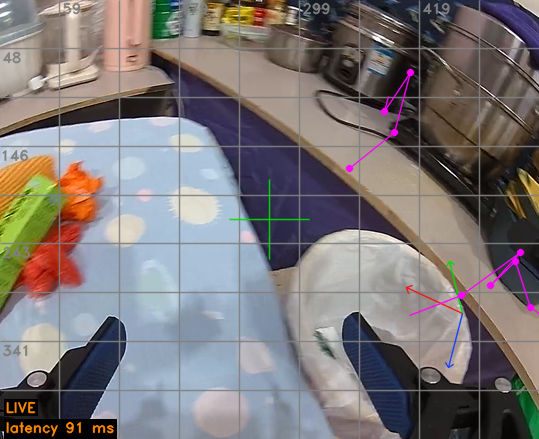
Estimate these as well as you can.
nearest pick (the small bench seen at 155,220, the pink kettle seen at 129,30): small bench
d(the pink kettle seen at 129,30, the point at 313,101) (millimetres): 514
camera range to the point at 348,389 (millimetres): 222
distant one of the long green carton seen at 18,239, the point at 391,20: point at 391,20
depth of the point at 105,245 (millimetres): 279
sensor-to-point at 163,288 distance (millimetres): 271
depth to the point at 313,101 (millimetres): 617
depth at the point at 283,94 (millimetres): 600
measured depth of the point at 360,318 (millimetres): 106
